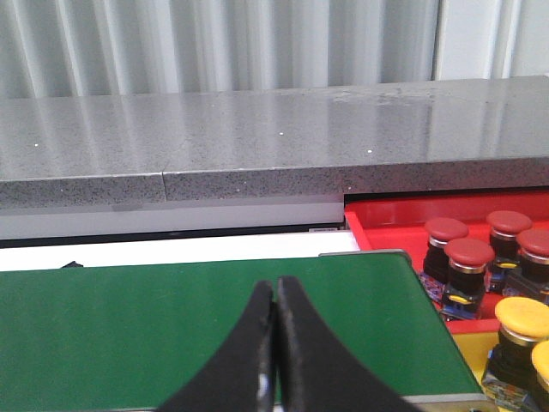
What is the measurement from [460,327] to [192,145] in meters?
0.419

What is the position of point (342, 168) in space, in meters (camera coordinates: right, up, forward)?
(0.085, 0.033, 0.508)

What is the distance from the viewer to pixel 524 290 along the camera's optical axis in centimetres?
37.5

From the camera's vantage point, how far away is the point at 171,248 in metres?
0.530

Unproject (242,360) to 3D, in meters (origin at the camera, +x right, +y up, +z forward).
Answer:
(-0.005, -0.029, 0.074)

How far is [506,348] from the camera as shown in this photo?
0.947ft

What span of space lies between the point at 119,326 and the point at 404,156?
0.382m

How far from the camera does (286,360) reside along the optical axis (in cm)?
7.9

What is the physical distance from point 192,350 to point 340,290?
117 mm

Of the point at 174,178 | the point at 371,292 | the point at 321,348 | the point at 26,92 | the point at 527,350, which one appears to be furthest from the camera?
the point at 26,92

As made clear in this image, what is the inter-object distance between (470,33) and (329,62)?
1.017ft

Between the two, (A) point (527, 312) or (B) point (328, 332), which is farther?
(A) point (527, 312)

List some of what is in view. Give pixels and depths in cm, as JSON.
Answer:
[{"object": "red tray", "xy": [386, 225], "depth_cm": 54.7}, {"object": "green belt", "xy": [171, 326], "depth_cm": 29.4}, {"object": "yellow tray", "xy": [473, 350], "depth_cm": 33.1}]

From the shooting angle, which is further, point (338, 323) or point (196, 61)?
point (196, 61)

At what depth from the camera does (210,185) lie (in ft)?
1.692

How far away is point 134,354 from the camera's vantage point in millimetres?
272

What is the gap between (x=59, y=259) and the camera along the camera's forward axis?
0.520 meters

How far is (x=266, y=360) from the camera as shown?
7.5cm
